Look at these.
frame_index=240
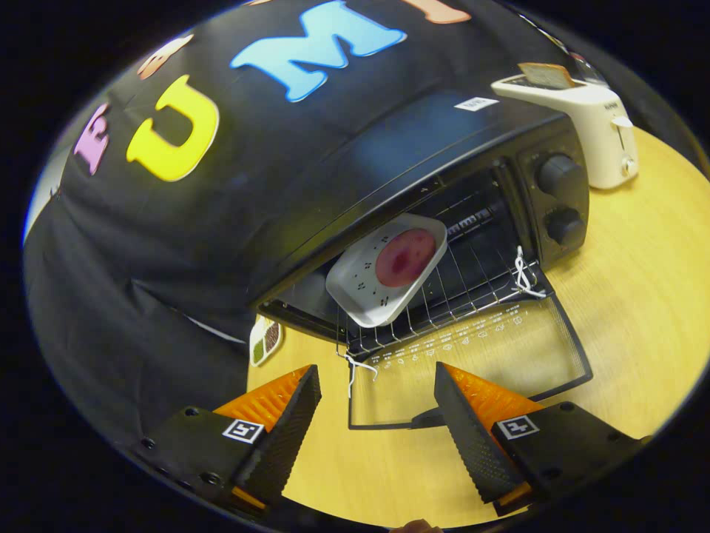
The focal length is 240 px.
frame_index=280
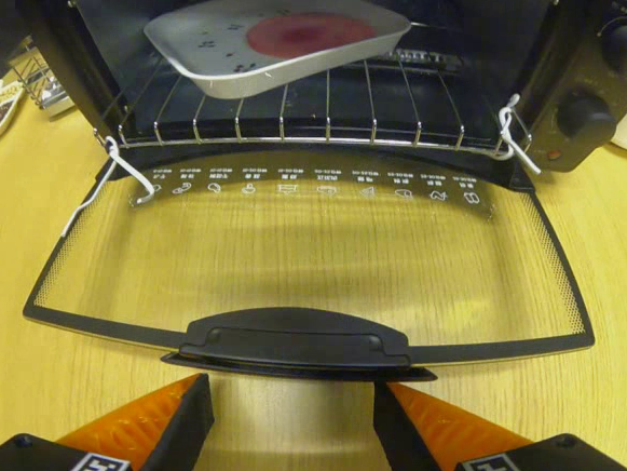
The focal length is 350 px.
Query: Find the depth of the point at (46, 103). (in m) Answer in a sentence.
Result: Its depth is about 0.25m.
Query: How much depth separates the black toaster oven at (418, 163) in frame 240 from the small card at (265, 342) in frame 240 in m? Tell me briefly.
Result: Around 0.39m deeper.
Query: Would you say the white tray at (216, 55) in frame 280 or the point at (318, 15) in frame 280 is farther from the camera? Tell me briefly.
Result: Looks like the point at (318, 15) in frame 280.
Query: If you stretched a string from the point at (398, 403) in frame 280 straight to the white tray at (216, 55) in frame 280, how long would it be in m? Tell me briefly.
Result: roughly 0.21m
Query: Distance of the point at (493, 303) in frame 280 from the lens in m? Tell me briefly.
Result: Approximately 0.18m.
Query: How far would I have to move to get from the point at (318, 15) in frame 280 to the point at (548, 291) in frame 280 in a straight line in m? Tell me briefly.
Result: Just about 0.25m.
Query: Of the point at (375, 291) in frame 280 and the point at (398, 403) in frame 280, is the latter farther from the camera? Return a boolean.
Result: false
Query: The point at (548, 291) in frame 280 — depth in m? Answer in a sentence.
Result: The camera is 0.18m from the point at (548, 291) in frame 280.
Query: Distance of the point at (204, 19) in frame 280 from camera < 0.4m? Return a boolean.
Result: true
